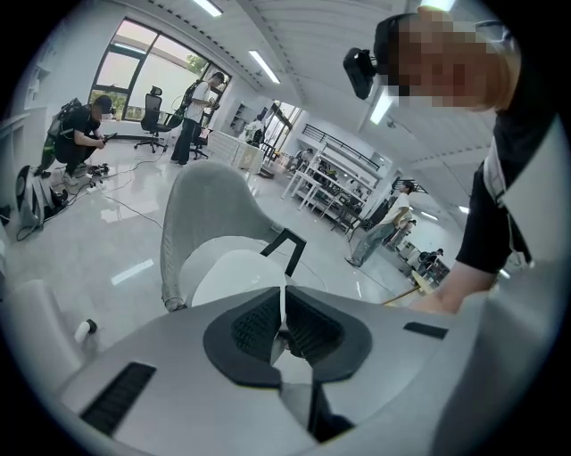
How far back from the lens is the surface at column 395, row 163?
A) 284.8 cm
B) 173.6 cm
A)
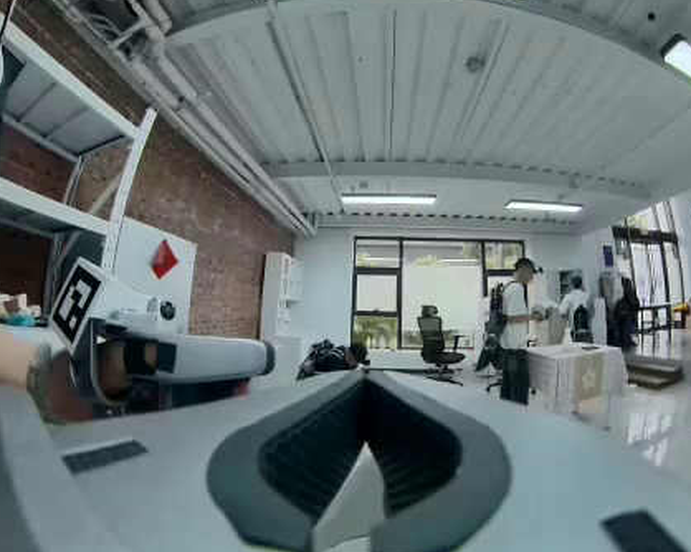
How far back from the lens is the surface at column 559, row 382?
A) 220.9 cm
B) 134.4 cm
B)
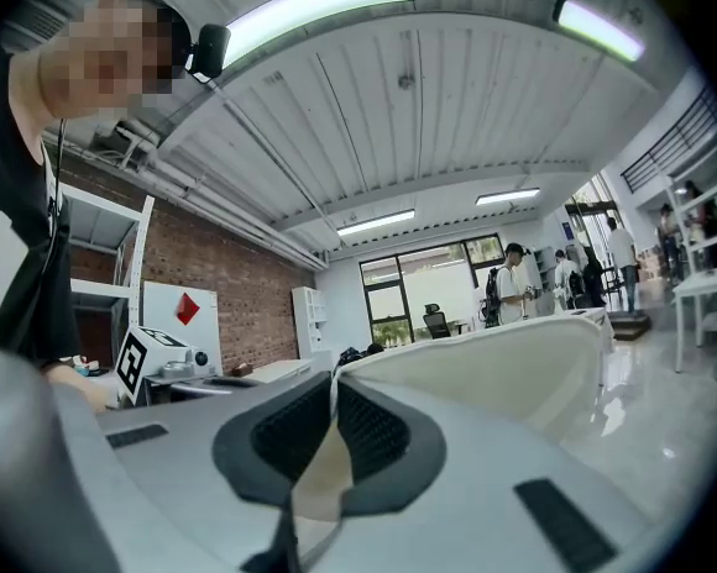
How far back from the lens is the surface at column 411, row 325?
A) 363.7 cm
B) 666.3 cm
A)
